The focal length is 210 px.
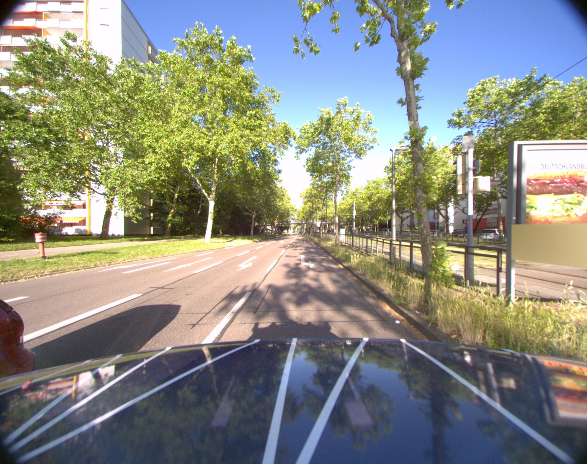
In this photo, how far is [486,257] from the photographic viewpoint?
3.72m

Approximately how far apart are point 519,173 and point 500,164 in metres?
21.2

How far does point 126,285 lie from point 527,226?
10354 mm

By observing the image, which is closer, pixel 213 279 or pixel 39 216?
pixel 213 279

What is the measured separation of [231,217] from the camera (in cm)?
5460

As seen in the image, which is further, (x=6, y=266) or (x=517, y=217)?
(x=6, y=266)

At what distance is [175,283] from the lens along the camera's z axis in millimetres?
7323

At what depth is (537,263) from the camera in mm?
3143

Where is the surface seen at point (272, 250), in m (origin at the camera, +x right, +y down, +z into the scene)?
(-1.93, 1.64, 18.79)

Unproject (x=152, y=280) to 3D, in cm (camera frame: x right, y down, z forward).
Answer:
(-537, 184, 797)

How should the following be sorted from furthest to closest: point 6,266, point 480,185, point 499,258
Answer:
point 6,266 > point 480,185 > point 499,258

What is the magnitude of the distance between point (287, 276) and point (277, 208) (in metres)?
44.5

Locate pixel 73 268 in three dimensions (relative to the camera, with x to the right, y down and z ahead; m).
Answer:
(-9.98, 1.63, 9.51)

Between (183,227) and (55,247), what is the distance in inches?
830

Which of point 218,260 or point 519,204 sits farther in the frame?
point 218,260

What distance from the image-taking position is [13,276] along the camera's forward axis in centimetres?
780

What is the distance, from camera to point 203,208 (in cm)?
4253

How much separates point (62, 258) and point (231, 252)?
945 centimetres

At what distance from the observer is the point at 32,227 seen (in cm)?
1689

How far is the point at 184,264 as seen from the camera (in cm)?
1164

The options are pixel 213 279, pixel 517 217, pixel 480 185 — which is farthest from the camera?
pixel 213 279

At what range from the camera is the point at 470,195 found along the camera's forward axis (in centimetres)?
548

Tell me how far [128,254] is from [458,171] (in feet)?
56.2
